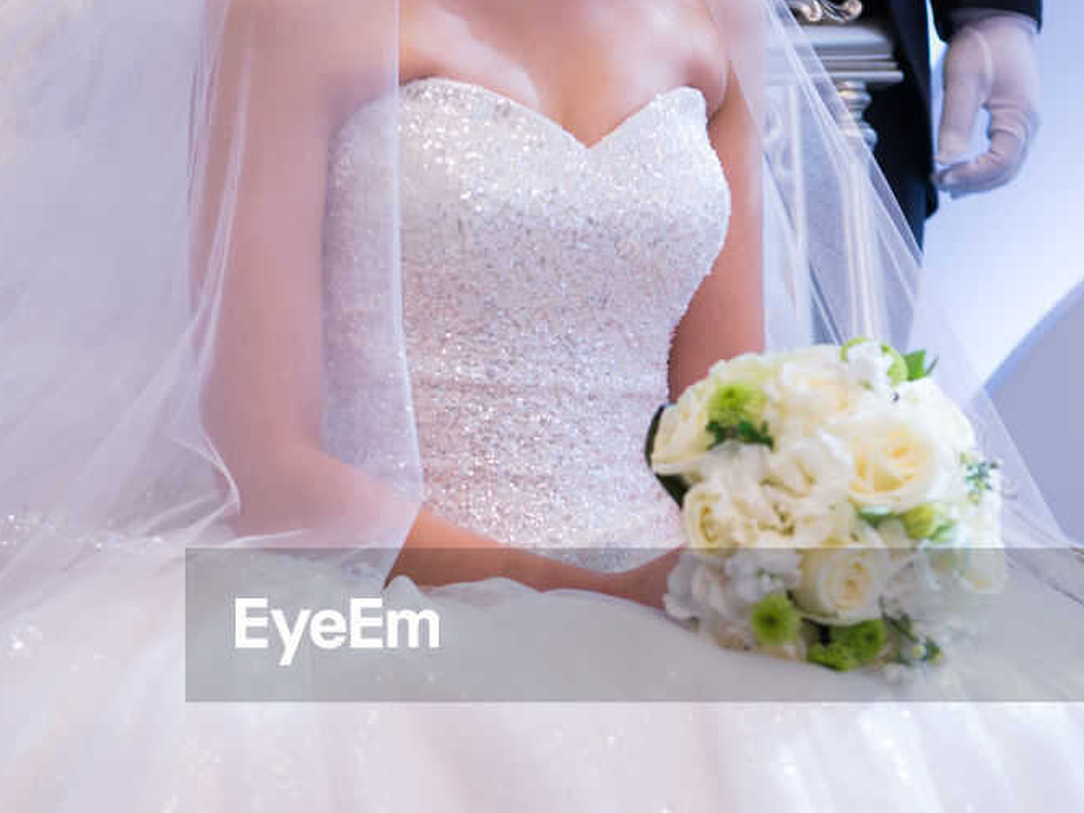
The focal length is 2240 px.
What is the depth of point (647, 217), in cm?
172.7
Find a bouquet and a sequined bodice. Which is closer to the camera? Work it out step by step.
Bouquet: pixel (831, 508), depth ≈ 129.6 cm
Sequined bodice: pixel (525, 299), depth ≈ 170.8 cm
Comparison: 129.6 < 170.8
Answer: bouquet
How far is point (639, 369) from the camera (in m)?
1.783
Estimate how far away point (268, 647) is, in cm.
136.7
